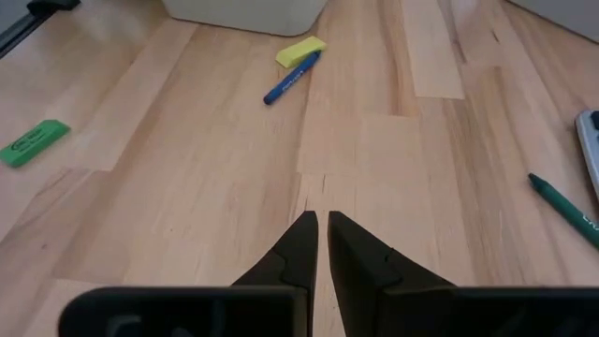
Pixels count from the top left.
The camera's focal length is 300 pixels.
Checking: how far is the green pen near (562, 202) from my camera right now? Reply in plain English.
I'd estimate 19.2 centimeters.
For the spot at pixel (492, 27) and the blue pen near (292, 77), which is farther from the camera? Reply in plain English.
Probably the spot at pixel (492, 27).
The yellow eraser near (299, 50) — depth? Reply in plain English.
Estimated at 30.1 centimeters.
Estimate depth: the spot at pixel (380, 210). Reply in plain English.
Depth: 20.0 centimeters.
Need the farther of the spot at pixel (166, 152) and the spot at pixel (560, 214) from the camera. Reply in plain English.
The farther one is the spot at pixel (166, 152).
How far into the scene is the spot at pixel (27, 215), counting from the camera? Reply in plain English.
Close to 20.8 centimeters.
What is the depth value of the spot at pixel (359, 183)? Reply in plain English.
Roughly 21.2 centimeters from the viewpoint.
